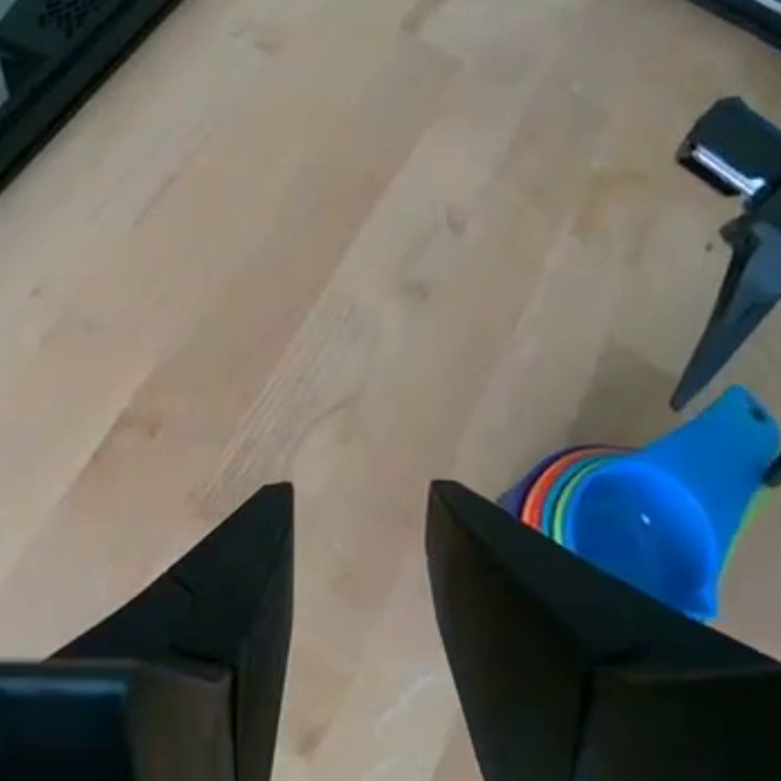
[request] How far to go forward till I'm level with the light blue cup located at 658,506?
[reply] 150 millimeters
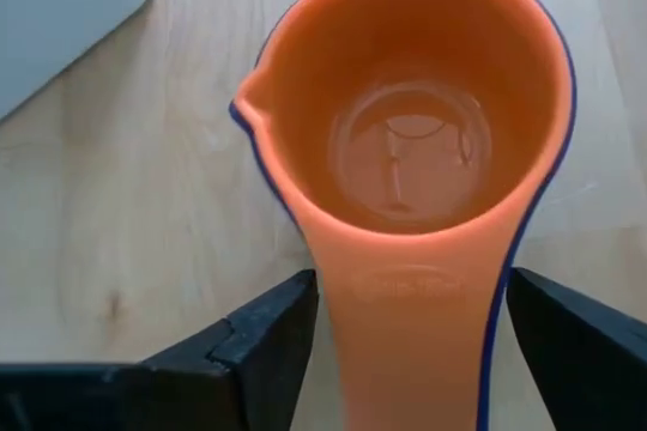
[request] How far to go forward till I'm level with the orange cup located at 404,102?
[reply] 41 millimeters
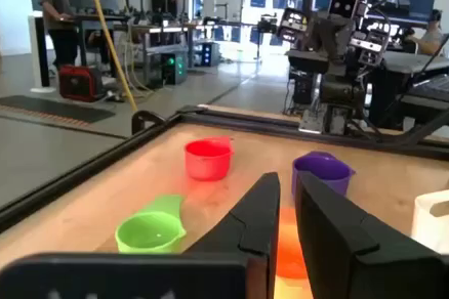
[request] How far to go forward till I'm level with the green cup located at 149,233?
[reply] 214 millimeters
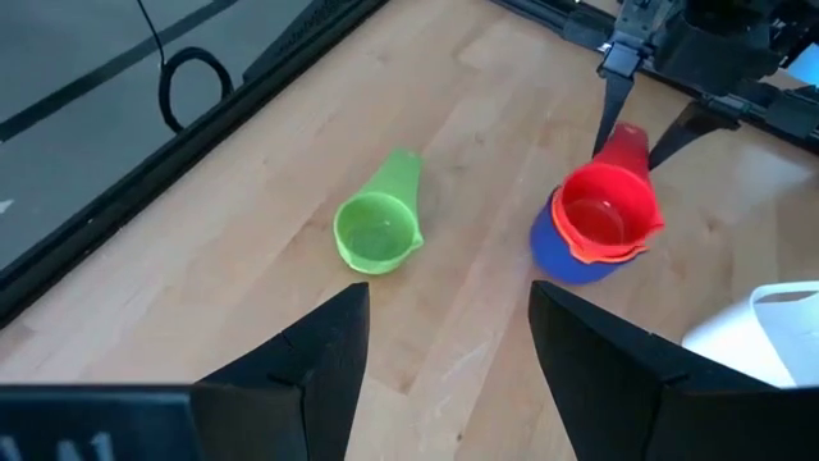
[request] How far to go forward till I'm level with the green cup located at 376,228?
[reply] 242 millimeters
